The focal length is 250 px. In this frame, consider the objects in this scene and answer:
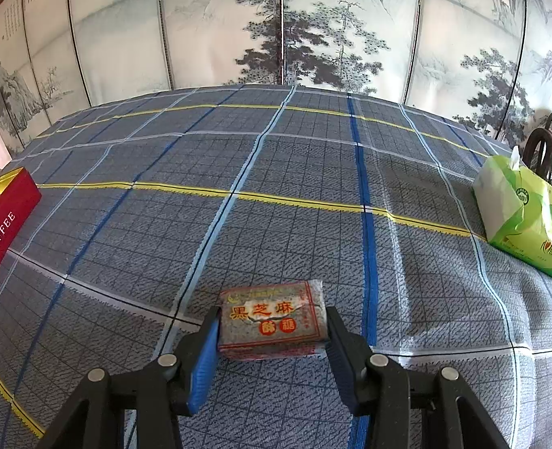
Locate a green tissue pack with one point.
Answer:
(527, 218)

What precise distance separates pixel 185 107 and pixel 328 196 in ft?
1.022

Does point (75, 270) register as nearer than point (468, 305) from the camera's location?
No

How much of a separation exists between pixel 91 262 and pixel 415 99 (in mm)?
1097

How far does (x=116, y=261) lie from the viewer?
5.76 inches

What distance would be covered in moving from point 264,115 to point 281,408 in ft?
1.067

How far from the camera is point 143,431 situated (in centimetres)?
3.9

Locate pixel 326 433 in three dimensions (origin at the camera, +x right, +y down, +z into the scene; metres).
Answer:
(0.023, 0.092, 0.080)

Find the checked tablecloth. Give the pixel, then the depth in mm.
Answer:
(276,193), 194 mm

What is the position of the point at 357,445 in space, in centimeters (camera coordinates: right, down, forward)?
(3.8, 9.7, 7.4)

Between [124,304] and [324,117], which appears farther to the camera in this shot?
[324,117]

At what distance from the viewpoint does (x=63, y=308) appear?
11.7 cm

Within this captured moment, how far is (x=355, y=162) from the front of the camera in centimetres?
23.2

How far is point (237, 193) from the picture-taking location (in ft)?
0.638

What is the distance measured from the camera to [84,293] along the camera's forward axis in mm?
126

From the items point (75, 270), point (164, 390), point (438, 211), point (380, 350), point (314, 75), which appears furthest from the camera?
point (314, 75)

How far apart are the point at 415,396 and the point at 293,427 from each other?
5.7 cm

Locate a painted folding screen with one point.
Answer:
(276,27)

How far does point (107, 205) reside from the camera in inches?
7.49

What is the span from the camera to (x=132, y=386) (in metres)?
0.059
